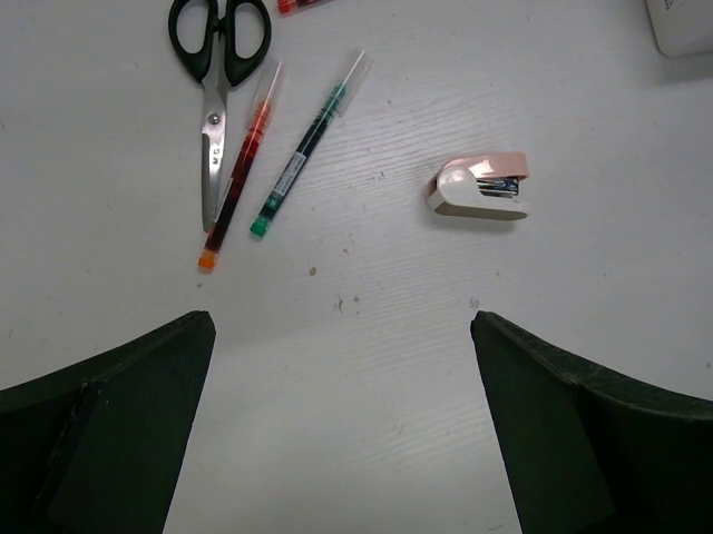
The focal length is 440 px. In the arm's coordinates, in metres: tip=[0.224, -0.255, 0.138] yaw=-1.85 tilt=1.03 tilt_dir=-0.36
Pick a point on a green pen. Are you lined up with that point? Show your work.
Green pen: pixel (352, 77)
Going straight down, the gripper lands at: (325, 325)
Error right in the image ≈ 0.017 m
Error up in the image ≈ 0.165 m
Image right, in the arm's axes = (cos(yaw), sin(yaw)) = (cos(-1.85), sin(-1.85)) = (-0.276, -0.961)
Image up, in the arm's axes = (-sin(yaw), cos(yaw)) = (0.961, -0.276)
Move = error right · image right + error up · image up = 0.017 · (-0.276, -0.961) + 0.165 · (0.961, -0.276) = (0.154, -0.062) m
New position = tip + move = (0.224, -0.255) + (0.154, -0.062) = (0.378, -0.317) m
Length of the move = √(0.154² + (-0.062)²) = 0.166 m
Lined up (within 0.02 m)? 0.166 ≥ 0.02, so no
